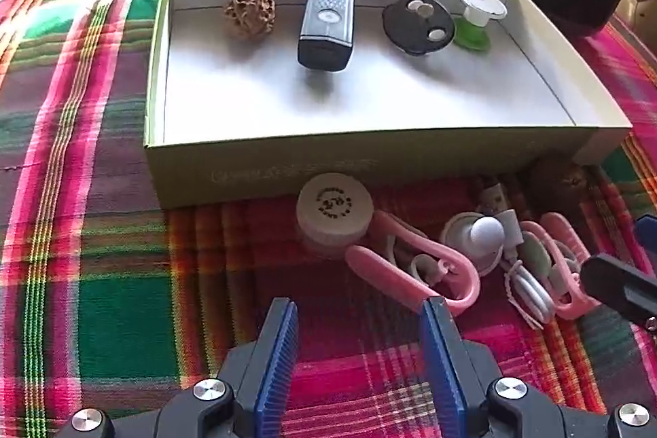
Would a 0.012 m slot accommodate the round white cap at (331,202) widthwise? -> No.
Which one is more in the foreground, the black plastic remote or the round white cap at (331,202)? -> The round white cap.
